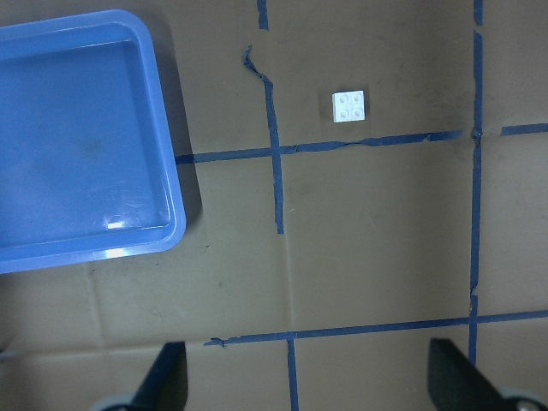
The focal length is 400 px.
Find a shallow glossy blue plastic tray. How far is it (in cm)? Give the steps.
Location: (90, 190)
Edges: (61, 18), (94, 259)
Apparent size = sqrt((94 - 61)**2 + (259 - 18)**2) = 243 px
Real size ~ 26.5 cm
Distance from the camera = focal length * real size / apparent size = 400 * 26.5 / 243 = 43.6 cm
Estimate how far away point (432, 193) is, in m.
0.481
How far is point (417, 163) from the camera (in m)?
0.474
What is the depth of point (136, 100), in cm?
45.8
